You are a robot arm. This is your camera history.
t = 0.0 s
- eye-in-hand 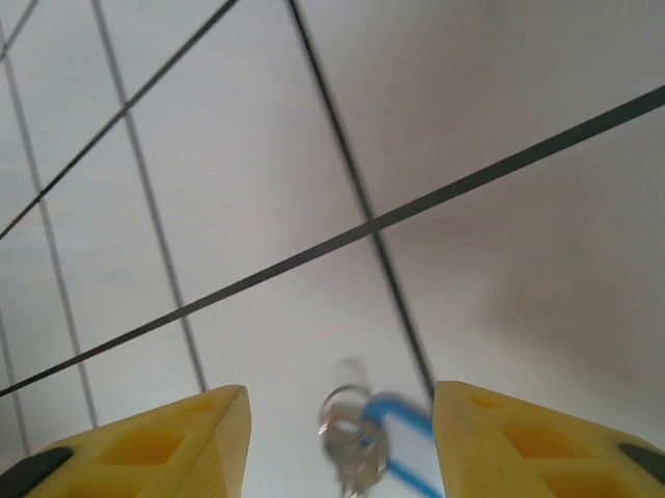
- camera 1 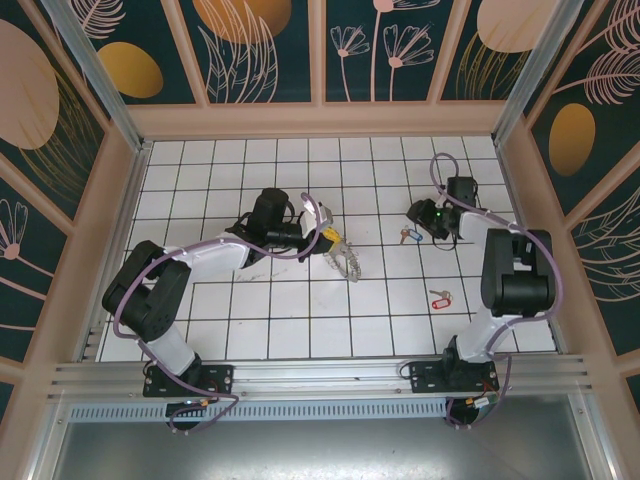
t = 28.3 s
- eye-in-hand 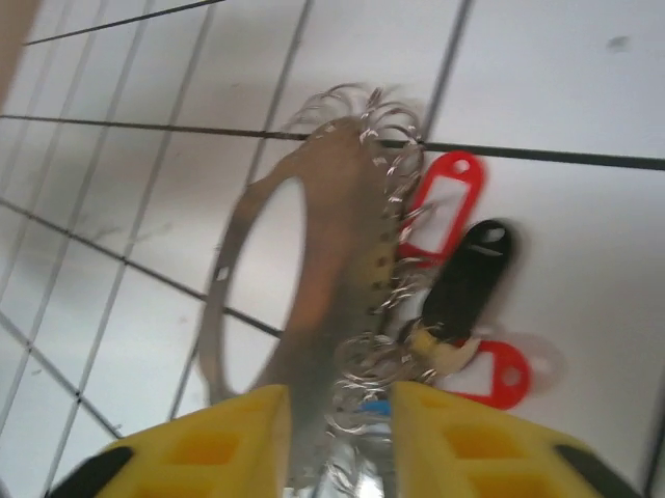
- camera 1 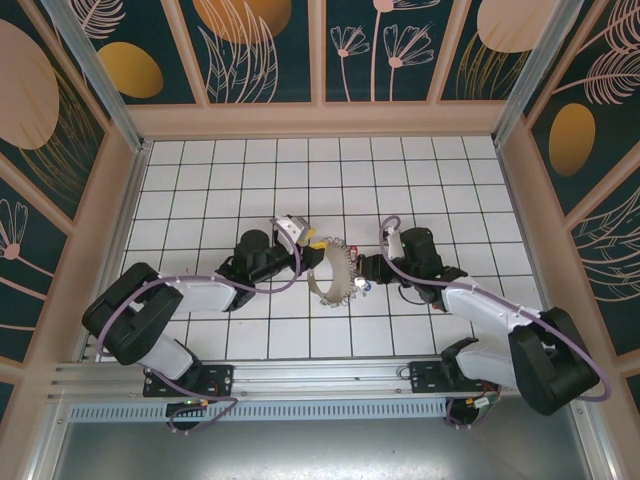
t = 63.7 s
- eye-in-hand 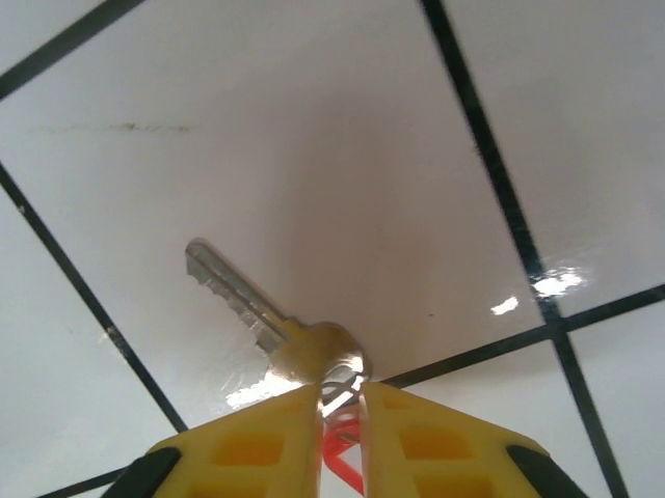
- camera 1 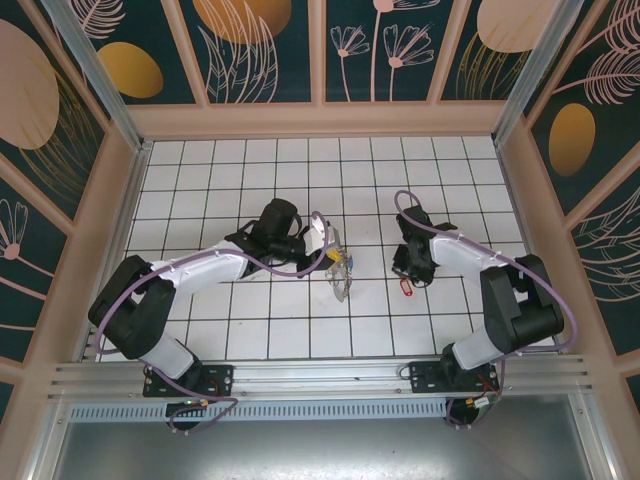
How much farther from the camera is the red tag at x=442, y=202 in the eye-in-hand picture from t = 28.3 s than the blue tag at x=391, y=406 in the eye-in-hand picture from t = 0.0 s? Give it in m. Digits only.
0.040
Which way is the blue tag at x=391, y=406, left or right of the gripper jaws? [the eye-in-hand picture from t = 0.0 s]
right
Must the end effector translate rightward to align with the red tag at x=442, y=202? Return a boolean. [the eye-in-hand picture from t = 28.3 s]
True
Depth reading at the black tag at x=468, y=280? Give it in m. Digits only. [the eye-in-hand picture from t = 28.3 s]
0.149
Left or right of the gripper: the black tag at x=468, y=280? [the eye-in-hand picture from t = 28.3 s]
right
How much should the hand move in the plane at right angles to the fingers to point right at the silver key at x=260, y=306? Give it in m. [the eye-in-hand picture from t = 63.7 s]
left by 0.019 and up by 0.017
